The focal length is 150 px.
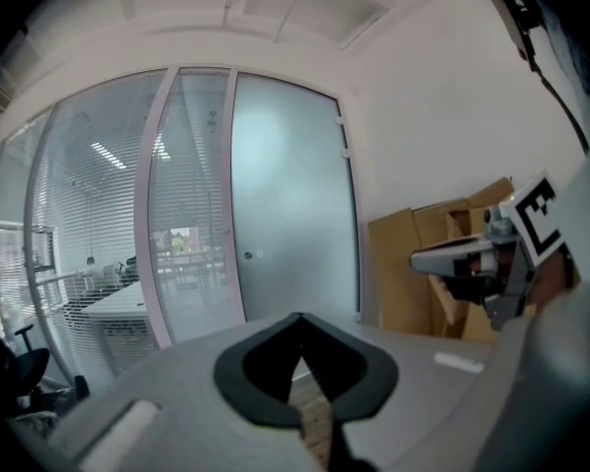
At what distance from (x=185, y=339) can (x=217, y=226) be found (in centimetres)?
62.6

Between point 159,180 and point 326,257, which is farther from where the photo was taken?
point 326,257

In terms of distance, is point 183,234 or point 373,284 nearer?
point 183,234

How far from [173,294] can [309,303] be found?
0.769 m

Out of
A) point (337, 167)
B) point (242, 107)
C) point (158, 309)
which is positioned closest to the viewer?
point (158, 309)

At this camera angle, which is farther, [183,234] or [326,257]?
[326,257]

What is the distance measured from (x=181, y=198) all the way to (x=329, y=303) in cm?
107.7

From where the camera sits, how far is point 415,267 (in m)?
0.168

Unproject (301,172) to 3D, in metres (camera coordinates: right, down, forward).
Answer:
(0.038, -0.396, 0.906)

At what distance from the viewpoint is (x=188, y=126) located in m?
0.609

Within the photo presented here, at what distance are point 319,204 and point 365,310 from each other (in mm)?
923

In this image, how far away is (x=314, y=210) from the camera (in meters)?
0.938

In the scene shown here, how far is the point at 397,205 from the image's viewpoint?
3.205 ft

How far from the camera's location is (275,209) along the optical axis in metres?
0.833

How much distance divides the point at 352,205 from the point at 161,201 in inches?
46.37

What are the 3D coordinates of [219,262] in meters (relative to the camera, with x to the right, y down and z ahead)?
(-0.371, 0.128, 0.692)

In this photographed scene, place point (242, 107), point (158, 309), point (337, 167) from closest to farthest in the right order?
1. point (158, 309)
2. point (242, 107)
3. point (337, 167)

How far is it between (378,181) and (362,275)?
29.91 inches

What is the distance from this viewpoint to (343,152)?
1.062 m

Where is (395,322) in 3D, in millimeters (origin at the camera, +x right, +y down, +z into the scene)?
(594, 508, 726)

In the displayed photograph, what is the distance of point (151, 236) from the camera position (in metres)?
0.551

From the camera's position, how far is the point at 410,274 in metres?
0.706

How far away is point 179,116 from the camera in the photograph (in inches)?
22.84
